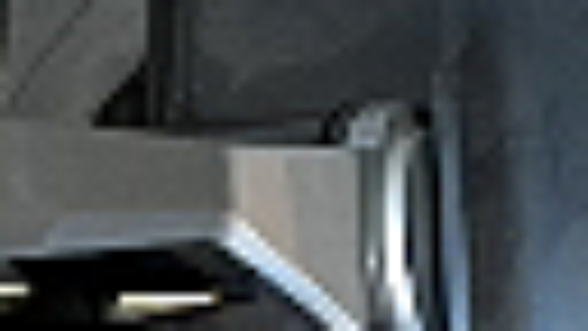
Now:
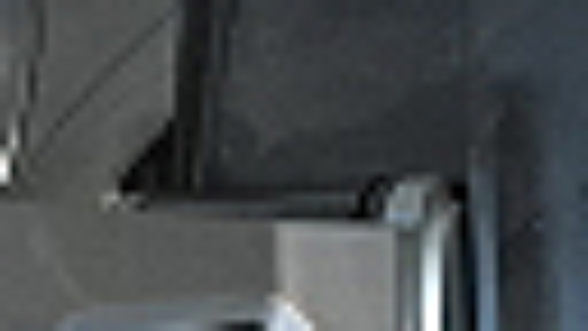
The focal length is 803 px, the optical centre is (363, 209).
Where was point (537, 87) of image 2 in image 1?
[502, 11]
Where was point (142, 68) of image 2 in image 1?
[114, 6]
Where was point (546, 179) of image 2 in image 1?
[512, 102]
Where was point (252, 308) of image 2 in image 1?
[206, 225]
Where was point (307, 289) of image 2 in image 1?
[263, 207]
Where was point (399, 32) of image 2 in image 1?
out of view
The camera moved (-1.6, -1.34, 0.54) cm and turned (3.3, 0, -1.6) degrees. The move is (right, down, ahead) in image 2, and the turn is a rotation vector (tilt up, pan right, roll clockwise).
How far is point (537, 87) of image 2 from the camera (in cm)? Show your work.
In image 1: (502, 11)
Lens distortion: small
With the camera's turn undone = (502, 11) rotated by (-3.3, 0, 1.6) degrees = (505, 63)
Disparity in x = 505 - 537 = -32 px
Pixels from centre = 505 - 363 = 142 px
Depth = (focal length * move right - pixels from centre * move ahead) / disparity = (803 * (-1.6) - 142 * 0.54) / (-32) = (-1284.8 - 76.68) / (-32) = -1361.48 / (-32) = 42.5 cm
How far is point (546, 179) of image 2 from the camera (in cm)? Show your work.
In image 1: (512, 102)
Lens distortion: small
With the camera's turn undone = (512, 102) rotated by (-3.3, 0, 1.6) degrees = (513, 153)
Disparity in x = 513 - 546 = -33 px
Pixels from centre = 513 - 363 = 150 px
Depth = (focal length * move right - pixels from centre * move ahead) / disparity = (803 * (-1.6) - 150 * 0.54) / (-33) = (-1284.8 - 81) / (-33) = -1365.8 / (-33) = 41.4 cm
